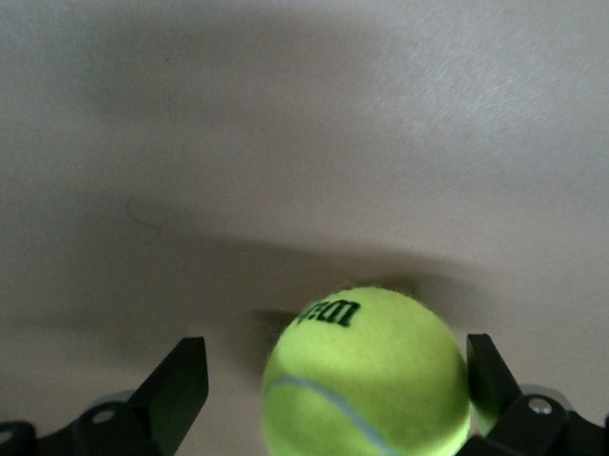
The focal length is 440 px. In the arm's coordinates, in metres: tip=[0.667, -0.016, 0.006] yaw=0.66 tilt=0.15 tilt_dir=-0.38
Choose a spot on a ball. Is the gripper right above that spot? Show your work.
Ball: at (366, 374)
Spot straight below the gripper: (337, 344)
Offset right in the image ≈ 0.008 m
Offset up in the image ≈ 0.015 m (measured in the arm's xy plane; from this camera angle, the point appears below the landing spot)
Image right, in the arm's axes = (cos(yaw), sin(yaw)) = (cos(0.66), sin(0.66)) = (0.790, 0.613)
Image up, in the arm's axes = (-sin(yaw), cos(yaw)) = (-0.613, 0.790)
Move = offset right * image right + offset up * image up = 0.008 * (0.790, 0.613) + 0.015 * (-0.613, 0.790) = (-0.003, 0.017) m
New position = tip + move = (0.667, -0.016) + (-0.003, 0.017) = (0.664, 0.001) m
Distance to move = sqrt((-0.003)^2 + 0.017^2) = 0.017 m
Lined up (within 0.02 m)? 0.017 < 0.02, so yes
